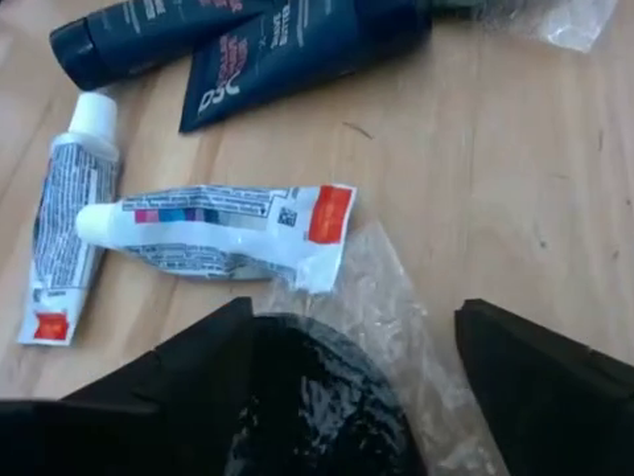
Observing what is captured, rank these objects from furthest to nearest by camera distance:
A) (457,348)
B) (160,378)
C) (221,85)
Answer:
(221,85)
(457,348)
(160,378)

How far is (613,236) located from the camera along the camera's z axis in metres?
0.105

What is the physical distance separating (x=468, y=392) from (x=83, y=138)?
0.159m

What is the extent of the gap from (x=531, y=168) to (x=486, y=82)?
0.113 ft

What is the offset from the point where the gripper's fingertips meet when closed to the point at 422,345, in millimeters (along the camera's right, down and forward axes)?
(18, 8, 0)

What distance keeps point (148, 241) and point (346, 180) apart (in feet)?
0.217

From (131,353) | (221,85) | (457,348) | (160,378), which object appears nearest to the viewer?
(160,378)

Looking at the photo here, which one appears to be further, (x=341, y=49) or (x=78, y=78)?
(x=78, y=78)

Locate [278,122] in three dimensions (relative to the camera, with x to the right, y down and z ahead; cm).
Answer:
(-1.5, -4.3, 16.0)

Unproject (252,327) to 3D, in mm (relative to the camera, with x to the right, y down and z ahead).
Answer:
(-16, 23, 108)

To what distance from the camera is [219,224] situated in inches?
4.93

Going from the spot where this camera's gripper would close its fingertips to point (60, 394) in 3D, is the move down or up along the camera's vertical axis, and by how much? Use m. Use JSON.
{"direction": "down", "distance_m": 0.034}

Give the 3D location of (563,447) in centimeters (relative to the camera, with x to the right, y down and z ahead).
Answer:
(3.9, 3.3, 6.7)

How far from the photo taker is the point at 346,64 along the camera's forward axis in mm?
147

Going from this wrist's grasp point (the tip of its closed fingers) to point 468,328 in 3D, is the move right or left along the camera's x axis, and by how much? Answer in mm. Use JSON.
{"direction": "right", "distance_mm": 26}

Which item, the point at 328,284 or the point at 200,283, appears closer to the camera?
the point at 328,284

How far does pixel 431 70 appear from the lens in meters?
0.145

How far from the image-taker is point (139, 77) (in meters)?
0.202

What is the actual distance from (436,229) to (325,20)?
8.0 cm

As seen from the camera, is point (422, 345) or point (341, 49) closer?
point (422, 345)

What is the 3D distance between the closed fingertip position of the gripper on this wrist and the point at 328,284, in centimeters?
1.2

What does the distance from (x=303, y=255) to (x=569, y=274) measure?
0.068 meters

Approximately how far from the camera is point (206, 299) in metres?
0.138

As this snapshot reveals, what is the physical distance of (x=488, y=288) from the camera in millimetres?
110

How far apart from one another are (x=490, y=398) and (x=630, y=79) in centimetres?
9.8

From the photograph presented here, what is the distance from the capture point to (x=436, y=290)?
0.114 metres

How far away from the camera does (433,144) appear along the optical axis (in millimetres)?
133
